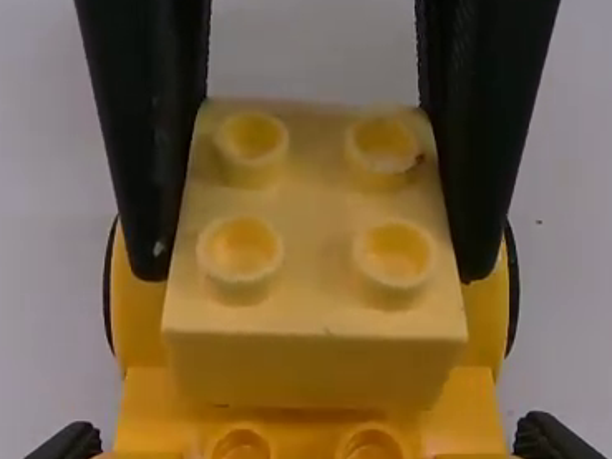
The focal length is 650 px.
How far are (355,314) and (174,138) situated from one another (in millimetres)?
29

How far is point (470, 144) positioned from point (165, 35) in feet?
0.114

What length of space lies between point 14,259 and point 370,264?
0.085m

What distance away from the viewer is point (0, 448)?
0.343ft

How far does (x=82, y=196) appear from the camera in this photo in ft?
0.451

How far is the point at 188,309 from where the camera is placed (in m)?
0.070

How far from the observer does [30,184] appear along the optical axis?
0.458 ft

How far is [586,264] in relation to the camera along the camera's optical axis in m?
0.126

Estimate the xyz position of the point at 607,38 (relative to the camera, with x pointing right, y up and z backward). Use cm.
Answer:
(8.0, 5.0, -17.0)

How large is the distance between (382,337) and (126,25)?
0.137ft

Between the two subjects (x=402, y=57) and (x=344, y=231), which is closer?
(x=344, y=231)

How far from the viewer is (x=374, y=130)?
82 millimetres

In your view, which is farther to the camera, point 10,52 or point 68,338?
point 10,52

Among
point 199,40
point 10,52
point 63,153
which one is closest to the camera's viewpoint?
point 199,40

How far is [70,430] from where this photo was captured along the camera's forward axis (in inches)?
3.41

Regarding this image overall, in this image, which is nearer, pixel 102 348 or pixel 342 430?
pixel 342 430

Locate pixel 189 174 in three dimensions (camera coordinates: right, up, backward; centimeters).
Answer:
(-1.4, 0.7, -8.1)

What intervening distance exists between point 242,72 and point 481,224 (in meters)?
0.102

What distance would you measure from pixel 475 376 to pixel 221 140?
47mm

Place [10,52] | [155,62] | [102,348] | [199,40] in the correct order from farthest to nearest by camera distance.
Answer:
[10,52], [102,348], [199,40], [155,62]

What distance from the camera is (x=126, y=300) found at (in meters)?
0.089

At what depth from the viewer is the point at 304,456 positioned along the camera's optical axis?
8.3 centimetres

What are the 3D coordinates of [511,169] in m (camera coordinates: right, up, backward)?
(0.023, 0.007, -0.073)
